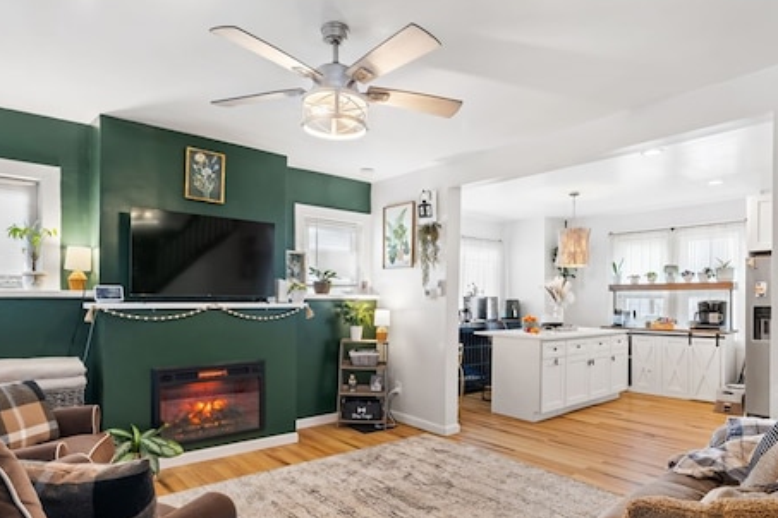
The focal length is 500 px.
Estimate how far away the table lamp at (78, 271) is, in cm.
361.3
